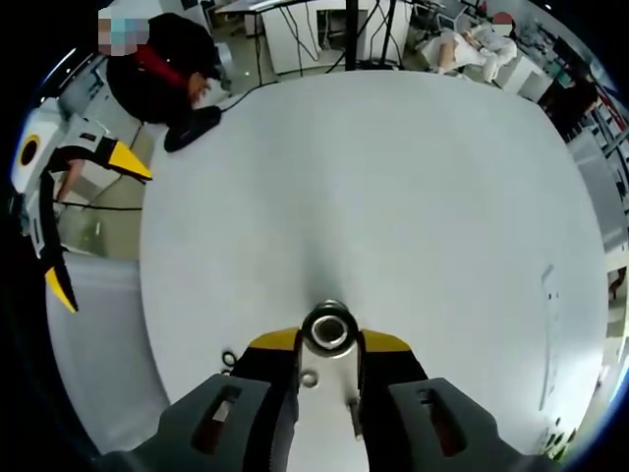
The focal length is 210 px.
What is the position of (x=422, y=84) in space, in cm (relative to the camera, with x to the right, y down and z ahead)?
(19.0, -29.8, 27.9)

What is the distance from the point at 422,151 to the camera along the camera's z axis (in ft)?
0.771

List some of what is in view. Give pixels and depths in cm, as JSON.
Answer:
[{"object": "large washer", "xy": [327, 325], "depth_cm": 12.6}]

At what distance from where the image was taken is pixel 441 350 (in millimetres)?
173

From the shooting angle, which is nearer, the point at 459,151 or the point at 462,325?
the point at 462,325

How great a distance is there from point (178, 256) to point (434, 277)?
0.976 feet

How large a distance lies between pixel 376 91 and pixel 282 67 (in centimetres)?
162.4

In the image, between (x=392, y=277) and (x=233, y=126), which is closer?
(x=392, y=277)

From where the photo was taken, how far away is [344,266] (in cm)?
20.2

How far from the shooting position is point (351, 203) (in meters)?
0.219

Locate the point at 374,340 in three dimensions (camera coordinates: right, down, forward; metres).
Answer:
(0.026, 0.049, 0.093)

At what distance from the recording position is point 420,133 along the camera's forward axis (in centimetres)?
24.4

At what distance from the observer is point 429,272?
0.643 feet

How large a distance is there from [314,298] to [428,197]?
17.0 centimetres

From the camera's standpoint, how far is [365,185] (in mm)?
224

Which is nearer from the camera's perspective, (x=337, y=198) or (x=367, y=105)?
(x=337, y=198)

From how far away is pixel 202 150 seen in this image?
0.834 ft

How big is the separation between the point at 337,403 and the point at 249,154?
31.0 centimetres
